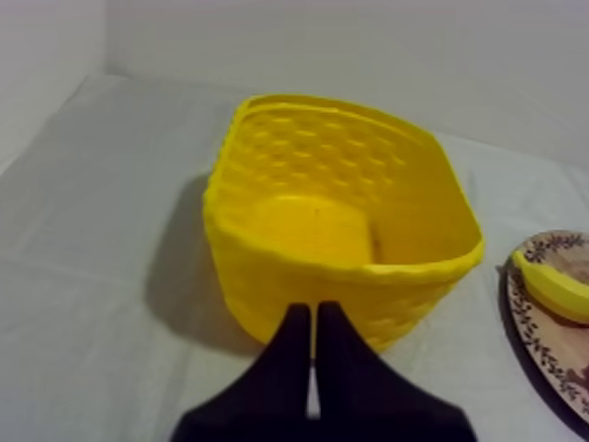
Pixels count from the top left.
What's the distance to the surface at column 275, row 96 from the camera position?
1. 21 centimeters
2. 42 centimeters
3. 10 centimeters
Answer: 2
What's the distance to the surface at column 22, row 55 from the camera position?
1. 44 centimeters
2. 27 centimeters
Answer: 1
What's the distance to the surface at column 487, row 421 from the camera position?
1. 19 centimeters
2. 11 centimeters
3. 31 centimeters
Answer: 3
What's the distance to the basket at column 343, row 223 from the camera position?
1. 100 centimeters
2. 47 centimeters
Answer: 2
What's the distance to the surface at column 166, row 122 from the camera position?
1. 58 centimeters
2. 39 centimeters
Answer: 1
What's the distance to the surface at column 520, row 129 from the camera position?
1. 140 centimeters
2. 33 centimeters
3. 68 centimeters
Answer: 3
